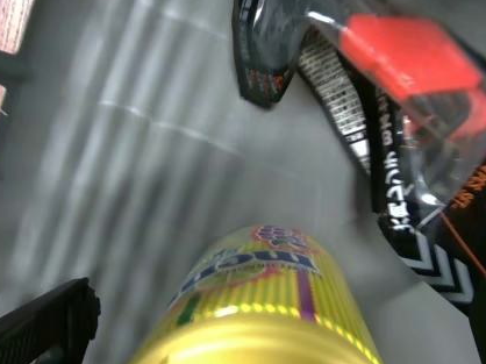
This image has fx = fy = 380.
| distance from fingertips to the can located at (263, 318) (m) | 0.035 |
